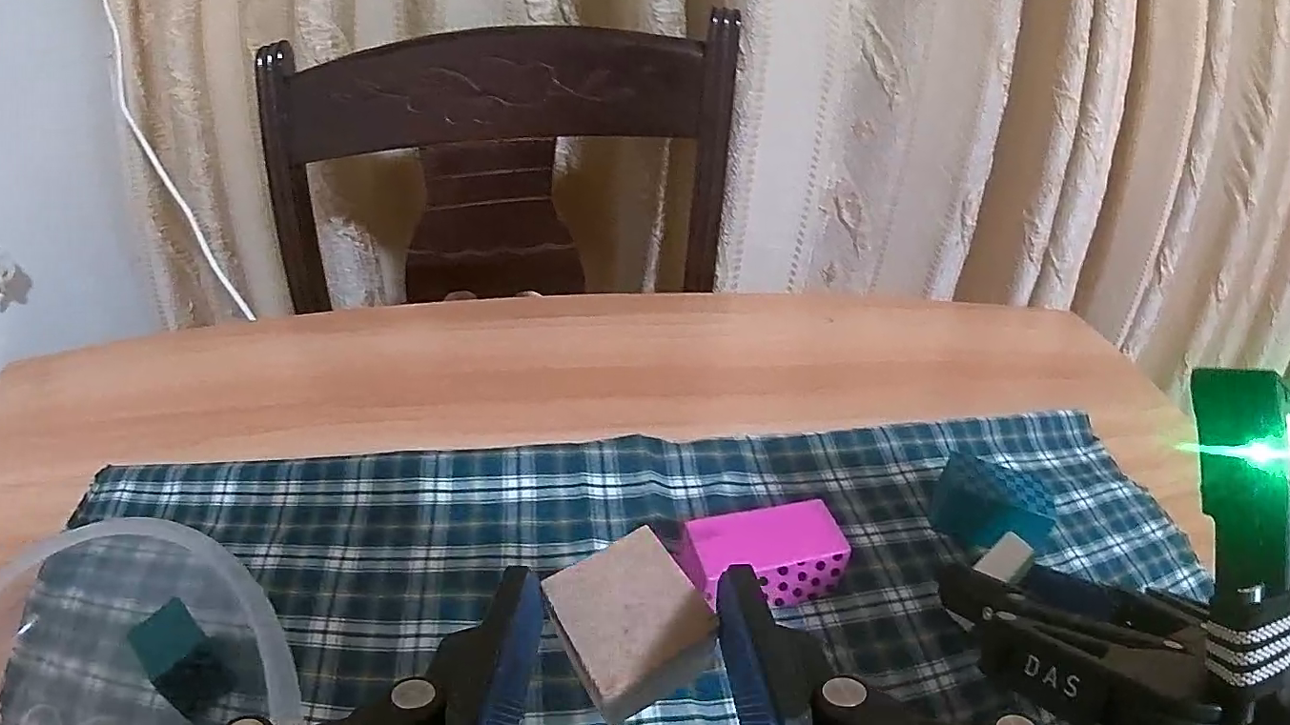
What's the depth of the magenta block located at (797,548) in this frame? Answer in cm. Answer in a sentence.
It's about 20.9 cm away.

Can the hand, opened 1.4 cm, get around the tan block located at (638,630)?
nope

what is distance between the magenta block located at (797,548) and the dark teal cube located at (172,647)
Answer in cm. Answer in a sentence.
It's about 23.3 cm.

what is distance of the dark teal cube located at (172,647) to the camera
Answer in cm. Tell me briefly.
Roughly 14.9 cm from the viewpoint.

